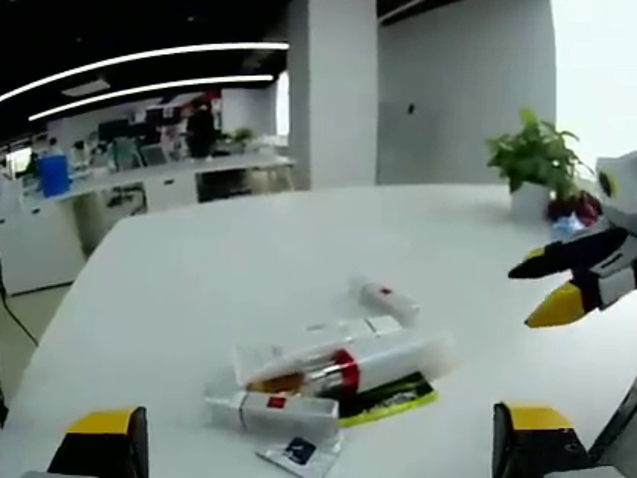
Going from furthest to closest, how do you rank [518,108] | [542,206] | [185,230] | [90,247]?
1. [90,247]
2. [518,108]
3. [542,206]
4. [185,230]

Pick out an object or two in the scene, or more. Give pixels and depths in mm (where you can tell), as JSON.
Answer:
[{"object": "small white bottle", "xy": [386, 300], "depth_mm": 413}, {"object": "white tube", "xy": [274, 415], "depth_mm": 233}, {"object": "white table", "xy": [235, 263], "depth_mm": 591}, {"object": "potted plant", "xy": [536, 158], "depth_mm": 830}, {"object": "red band", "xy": [351, 368]}, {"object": "clear storage box", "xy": [326, 347]}]

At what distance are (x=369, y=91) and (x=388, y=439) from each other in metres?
3.067

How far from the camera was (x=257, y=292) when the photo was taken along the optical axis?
1.599 ft

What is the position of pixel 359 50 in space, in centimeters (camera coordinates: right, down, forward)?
(38.5, -177.6, 261.3)

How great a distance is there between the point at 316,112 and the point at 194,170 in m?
1.182

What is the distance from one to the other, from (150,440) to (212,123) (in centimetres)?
435.2

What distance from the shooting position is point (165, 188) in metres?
2.169

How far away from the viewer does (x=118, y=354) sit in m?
0.330

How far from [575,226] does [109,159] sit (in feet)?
17.731

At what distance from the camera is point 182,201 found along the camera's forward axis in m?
2.252

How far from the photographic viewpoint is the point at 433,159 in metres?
3.017

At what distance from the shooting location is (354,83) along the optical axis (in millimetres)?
2732

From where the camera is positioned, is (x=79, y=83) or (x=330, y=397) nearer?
(x=330, y=397)

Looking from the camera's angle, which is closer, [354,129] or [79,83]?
[354,129]

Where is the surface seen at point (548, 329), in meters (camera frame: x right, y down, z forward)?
(0.339, 0.121, 0.366)

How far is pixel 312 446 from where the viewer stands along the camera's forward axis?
0.736 ft

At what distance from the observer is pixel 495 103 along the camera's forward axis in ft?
7.248
